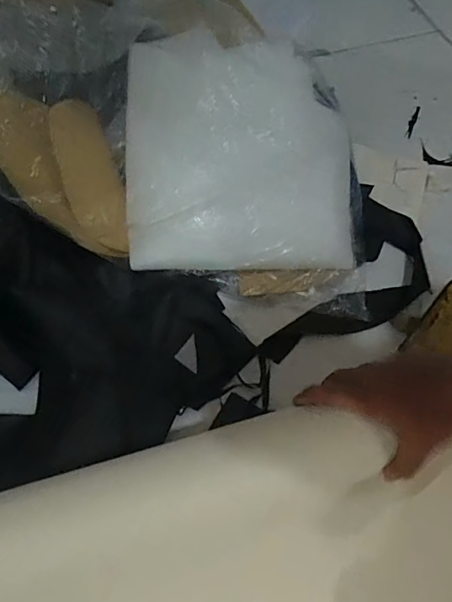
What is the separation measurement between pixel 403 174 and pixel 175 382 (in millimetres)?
593

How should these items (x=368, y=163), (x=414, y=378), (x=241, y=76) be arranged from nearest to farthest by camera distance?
1. (x=414, y=378)
2. (x=241, y=76)
3. (x=368, y=163)

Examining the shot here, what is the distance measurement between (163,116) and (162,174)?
0.080 meters

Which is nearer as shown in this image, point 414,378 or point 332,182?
point 414,378

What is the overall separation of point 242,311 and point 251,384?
129 millimetres

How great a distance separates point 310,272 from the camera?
2.527 ft

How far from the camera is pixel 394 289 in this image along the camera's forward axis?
0.798 meters

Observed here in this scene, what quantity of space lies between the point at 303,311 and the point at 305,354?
0.092 m

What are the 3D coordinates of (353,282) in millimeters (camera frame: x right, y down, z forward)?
(213, -31, 793)

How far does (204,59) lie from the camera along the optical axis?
66.6 cm

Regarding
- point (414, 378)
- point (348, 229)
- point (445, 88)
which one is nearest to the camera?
point (414, 378)

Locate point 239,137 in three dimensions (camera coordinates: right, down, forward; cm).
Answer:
(2.0, -23.9, 68.9)

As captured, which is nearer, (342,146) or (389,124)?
(342,146)

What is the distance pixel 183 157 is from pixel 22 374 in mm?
389

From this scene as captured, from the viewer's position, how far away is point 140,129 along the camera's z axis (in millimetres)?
653

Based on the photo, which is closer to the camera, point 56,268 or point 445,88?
point 56,268

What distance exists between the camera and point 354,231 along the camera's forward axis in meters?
0.792

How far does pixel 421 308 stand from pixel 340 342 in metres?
0.154

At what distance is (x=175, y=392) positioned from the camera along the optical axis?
27.69 inches

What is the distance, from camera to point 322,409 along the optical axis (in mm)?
460

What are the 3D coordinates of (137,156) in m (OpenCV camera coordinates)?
(-0.122, -0.200, 0.651)

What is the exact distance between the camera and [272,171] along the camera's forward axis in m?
0.701

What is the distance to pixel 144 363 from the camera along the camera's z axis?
0.706 m
